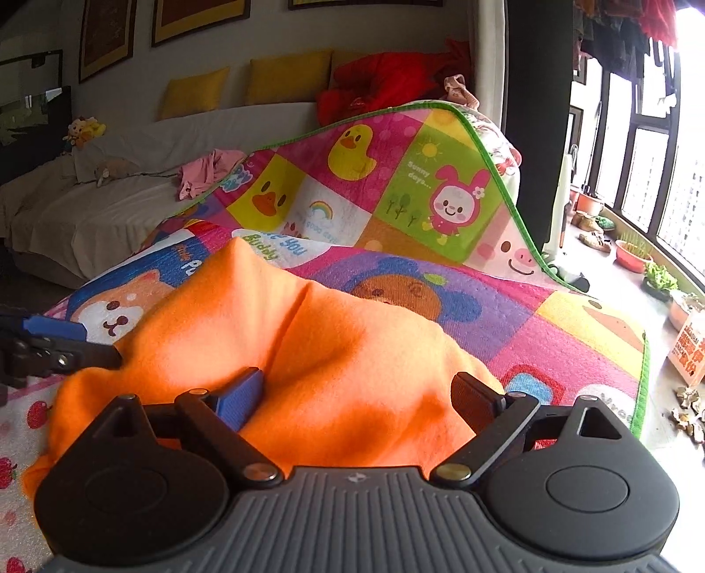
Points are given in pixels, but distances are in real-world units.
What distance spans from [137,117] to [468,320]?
6.843ft

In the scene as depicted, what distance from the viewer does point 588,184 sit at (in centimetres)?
277.6

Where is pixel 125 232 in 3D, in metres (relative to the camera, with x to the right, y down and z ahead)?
(-0.698, -0.195, 0.797)

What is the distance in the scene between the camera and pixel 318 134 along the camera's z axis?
0.652 metres

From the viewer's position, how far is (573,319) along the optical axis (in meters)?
0.277

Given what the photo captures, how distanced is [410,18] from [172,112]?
121.5 centimetres

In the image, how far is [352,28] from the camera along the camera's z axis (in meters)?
1.034

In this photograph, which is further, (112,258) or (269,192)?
(112,258)

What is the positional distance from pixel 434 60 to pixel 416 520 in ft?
3.748

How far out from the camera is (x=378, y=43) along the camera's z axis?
1046 mm

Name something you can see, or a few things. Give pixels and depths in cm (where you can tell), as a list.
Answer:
- pink garment [207,172]: 92.7 cm
- orange fleece garment [353,344]
- white-covered sofa [110,199]: 98.3 cm
- colourful cartoon play mat [529,335]: 25.7 cm

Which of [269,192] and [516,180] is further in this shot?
[269,192]

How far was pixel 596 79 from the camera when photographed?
2111 mm

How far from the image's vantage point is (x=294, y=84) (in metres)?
1.142

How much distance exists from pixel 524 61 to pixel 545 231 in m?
0.633

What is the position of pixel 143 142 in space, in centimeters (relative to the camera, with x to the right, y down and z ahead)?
(-110.4, -80.3, 128.8)

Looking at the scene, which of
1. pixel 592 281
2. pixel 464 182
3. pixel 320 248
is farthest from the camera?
pixel 592 281

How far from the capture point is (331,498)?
4.8 centimetres
